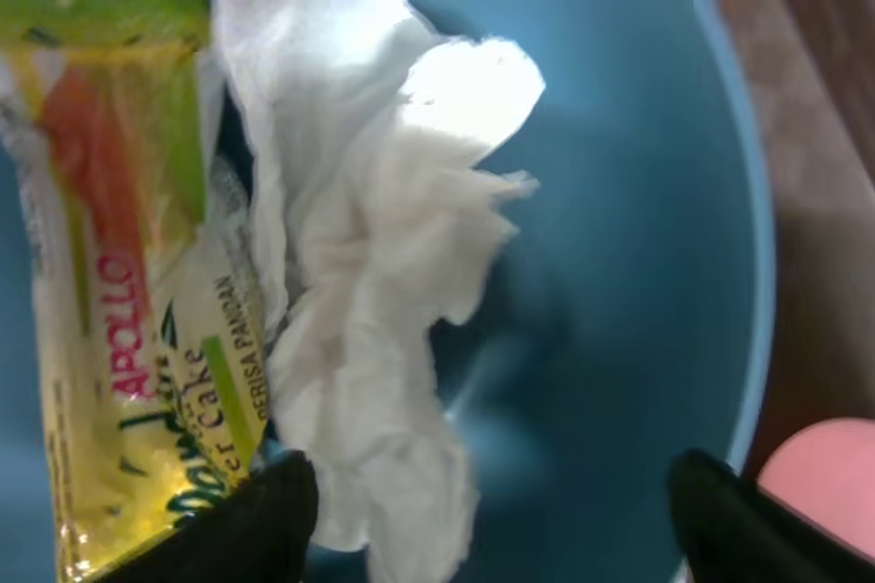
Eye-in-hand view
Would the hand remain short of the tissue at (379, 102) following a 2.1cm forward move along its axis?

Yes

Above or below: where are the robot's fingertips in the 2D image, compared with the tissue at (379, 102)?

In the 2D image, the robot's fingertips are below the tissue at (379, 102).

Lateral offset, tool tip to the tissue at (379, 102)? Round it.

That's 2cm to the left.

